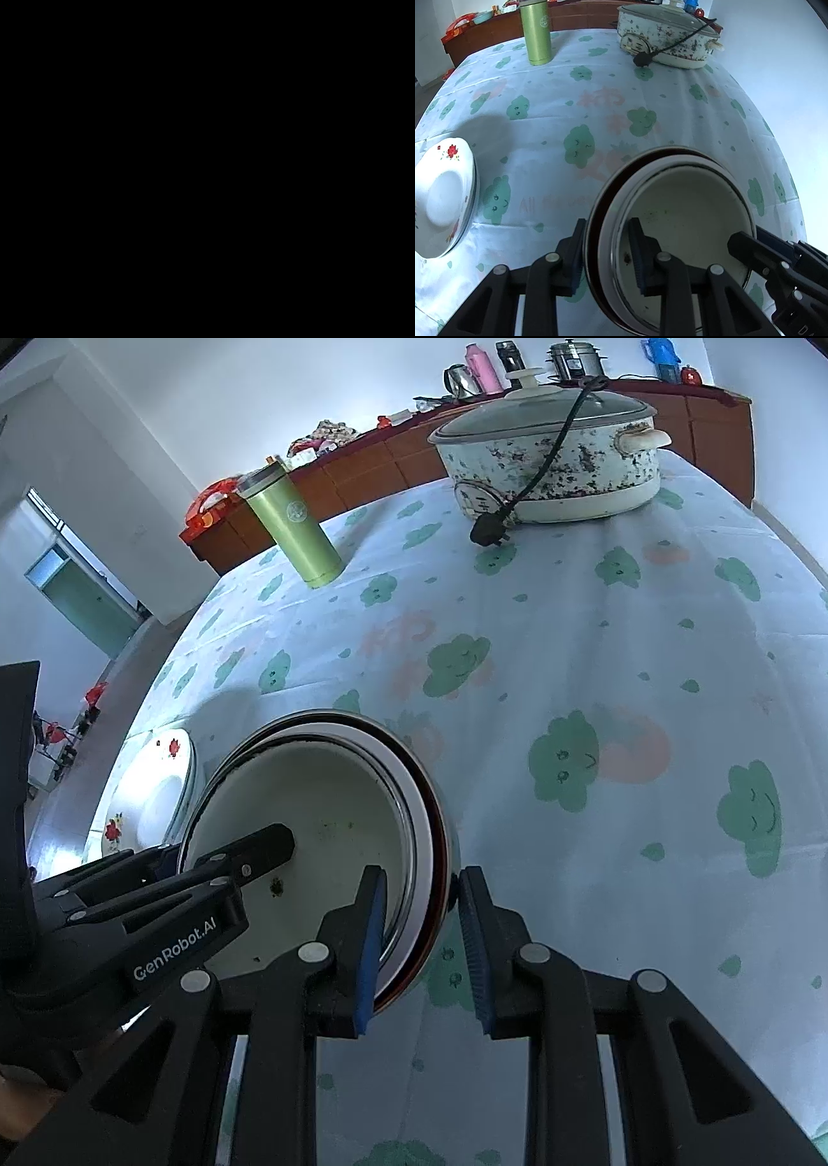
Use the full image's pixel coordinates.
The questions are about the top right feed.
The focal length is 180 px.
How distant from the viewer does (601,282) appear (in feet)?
0.237

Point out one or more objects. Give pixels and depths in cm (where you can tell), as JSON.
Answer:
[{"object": "electric pot", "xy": [668, 42], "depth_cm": 31.9}, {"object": "nested bowls", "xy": [686, 212], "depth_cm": 13.4}, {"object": "tablecloth", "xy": [613, 82], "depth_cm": 32.0}, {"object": "flowered plates", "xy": [436, 198]}]

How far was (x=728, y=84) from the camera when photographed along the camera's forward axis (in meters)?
0.412

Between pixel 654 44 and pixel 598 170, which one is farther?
pixel 654 44

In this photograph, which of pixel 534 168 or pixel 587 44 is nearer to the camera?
pixel 534 168

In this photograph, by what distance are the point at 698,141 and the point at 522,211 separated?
279 mm

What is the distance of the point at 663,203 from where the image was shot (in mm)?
131

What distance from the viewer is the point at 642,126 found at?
0.881ft

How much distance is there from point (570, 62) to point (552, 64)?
0.140 feet

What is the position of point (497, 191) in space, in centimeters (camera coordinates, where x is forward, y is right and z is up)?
(19.1, -16.4, -2.8)

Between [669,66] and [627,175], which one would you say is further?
[669,66]

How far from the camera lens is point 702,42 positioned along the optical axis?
1.018 feet

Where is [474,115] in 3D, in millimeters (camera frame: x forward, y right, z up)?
(250, -286, 113)

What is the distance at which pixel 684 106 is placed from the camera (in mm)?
311

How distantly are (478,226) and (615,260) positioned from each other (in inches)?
8.00

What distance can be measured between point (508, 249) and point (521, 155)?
0.425 feet

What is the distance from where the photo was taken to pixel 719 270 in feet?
0.205

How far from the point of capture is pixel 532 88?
0.293 m
